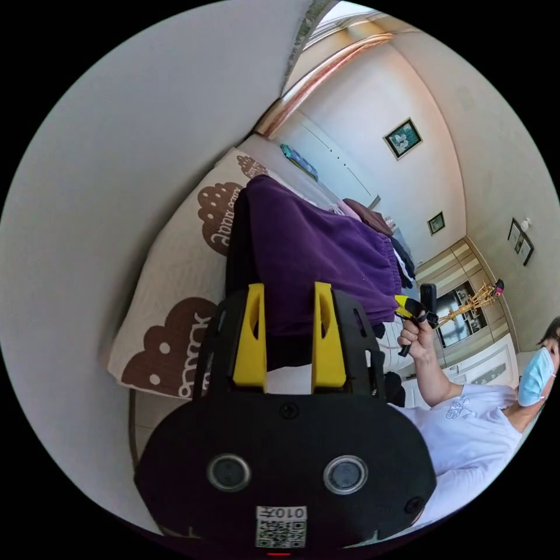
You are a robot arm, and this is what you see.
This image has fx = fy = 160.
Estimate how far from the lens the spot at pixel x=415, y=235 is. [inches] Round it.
Approx. 124 in.
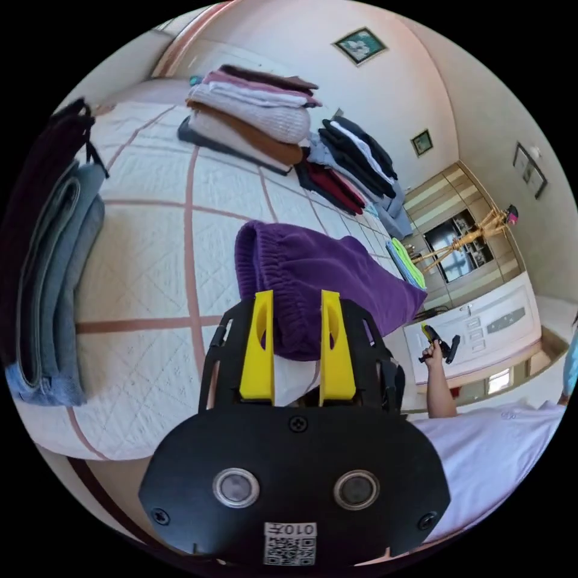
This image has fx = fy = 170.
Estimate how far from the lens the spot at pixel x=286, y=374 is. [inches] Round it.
Approx. 11 in.
